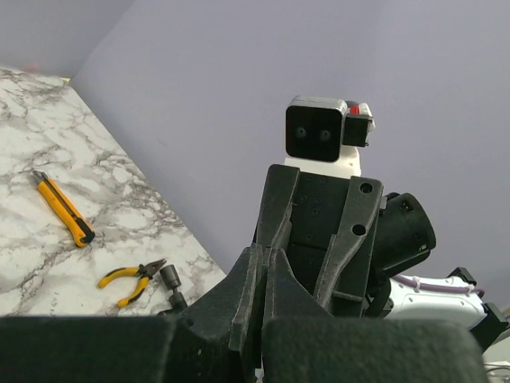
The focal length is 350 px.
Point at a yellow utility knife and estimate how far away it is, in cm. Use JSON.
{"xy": [81, 230], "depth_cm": 55.4}
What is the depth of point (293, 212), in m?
0.237
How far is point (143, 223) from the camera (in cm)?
71.6
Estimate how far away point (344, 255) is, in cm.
18.9
